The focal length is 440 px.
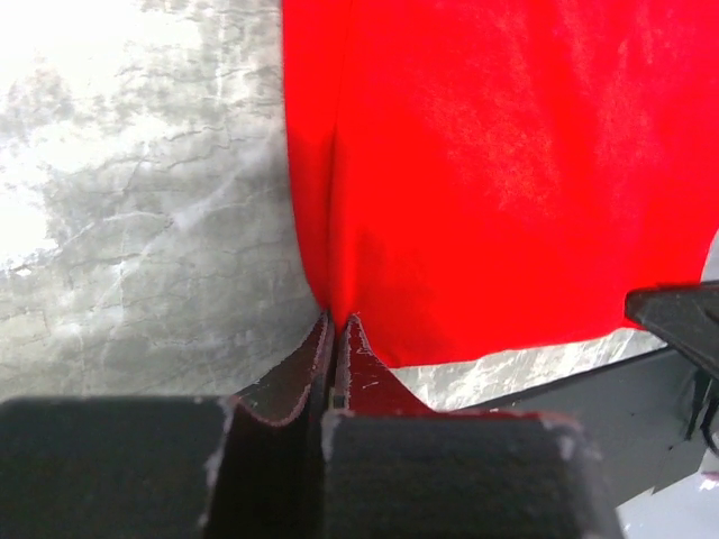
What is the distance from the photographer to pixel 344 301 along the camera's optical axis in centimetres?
14.6

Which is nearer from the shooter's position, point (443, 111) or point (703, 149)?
point (443, 111)

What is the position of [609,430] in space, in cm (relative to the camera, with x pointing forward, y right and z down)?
(26.9, 15.6, 9.8)

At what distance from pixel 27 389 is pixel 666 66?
0.26 m

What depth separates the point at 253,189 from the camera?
0.13 meters

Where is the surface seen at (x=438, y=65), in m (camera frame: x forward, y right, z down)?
(0.140, 0.026, -0.066)

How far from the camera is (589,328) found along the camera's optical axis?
0.709 ft

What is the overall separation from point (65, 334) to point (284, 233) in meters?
0.07

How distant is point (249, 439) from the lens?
4.2 cm

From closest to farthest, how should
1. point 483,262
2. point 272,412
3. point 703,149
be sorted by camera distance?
point 272,412 < point 483,262 < point 703,149

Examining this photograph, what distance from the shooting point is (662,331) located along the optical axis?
0.22 metres

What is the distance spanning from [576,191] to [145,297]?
0.17 meters

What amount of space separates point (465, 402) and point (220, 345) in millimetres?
118

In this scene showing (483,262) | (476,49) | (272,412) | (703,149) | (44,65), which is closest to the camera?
(272,412)

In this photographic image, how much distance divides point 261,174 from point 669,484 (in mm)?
396

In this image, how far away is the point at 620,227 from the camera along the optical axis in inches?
7.89

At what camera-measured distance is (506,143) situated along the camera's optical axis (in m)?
0.16

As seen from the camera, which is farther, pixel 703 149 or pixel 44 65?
pixel 703 149

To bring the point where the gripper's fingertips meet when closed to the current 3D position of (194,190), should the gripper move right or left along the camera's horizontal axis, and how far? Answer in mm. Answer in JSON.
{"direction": "left", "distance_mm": 39}

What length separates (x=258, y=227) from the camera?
5.20 inches

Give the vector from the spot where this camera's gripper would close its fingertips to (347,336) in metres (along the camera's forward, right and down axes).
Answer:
(-0.030, 0.003, 0.000)

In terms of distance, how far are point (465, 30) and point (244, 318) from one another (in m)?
0.12

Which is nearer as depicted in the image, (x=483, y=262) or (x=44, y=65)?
(x=44, y=65)

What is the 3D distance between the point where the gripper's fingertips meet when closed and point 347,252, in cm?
2.5

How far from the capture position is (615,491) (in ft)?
0.97

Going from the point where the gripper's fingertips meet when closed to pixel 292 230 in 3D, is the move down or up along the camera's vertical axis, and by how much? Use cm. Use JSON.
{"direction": "up", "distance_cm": 3.1}

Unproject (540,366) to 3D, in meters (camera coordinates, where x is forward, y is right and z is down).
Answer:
(0.220, 0.092, 0.047)
